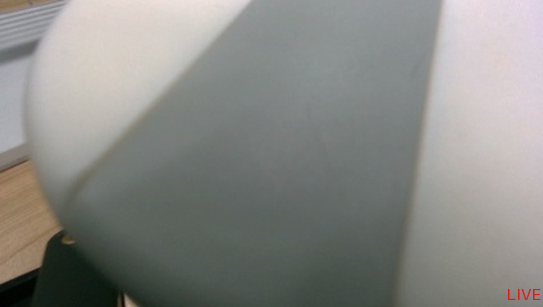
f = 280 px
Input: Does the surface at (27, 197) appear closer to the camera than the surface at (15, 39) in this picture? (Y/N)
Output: Y.
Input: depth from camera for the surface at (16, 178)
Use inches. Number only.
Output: 6.6
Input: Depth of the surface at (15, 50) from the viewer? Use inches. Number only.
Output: 8.2
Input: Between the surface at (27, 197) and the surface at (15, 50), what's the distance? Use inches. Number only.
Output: 5.0
